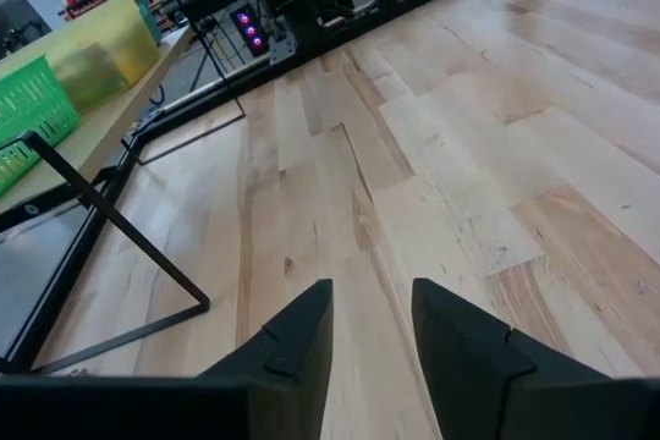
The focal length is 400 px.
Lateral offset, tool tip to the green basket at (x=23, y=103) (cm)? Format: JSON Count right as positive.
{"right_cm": -22.6}
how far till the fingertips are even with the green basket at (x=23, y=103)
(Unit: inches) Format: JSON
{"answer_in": 7.2}
